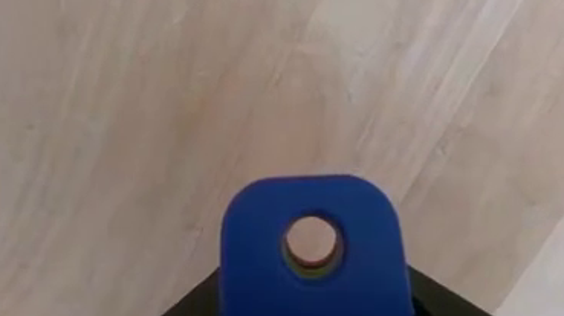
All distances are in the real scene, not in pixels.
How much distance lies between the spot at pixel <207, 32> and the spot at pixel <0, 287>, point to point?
~8.6cm.
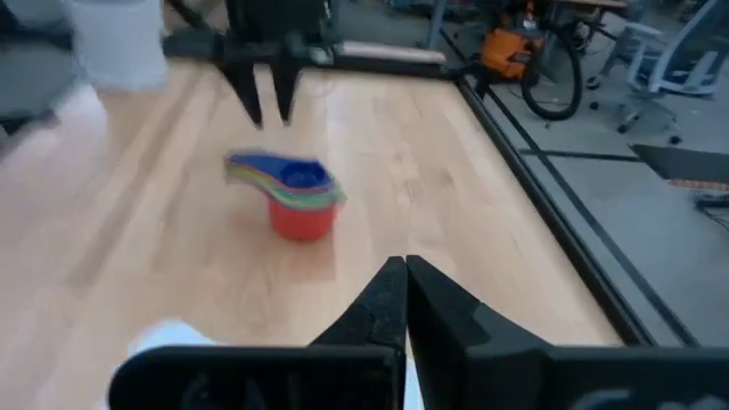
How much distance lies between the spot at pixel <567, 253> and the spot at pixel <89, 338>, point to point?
~52.5cm.
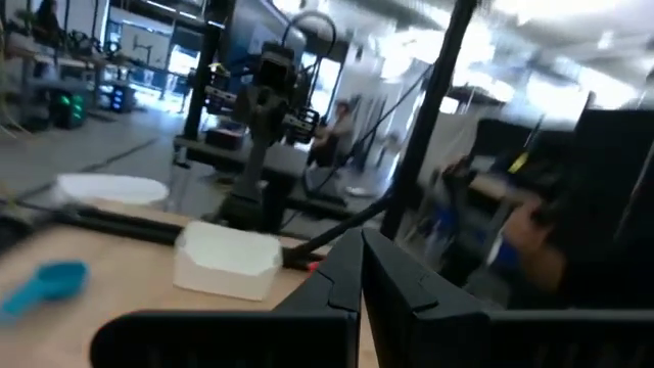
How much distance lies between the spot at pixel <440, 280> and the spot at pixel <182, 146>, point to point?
~122.1cm.
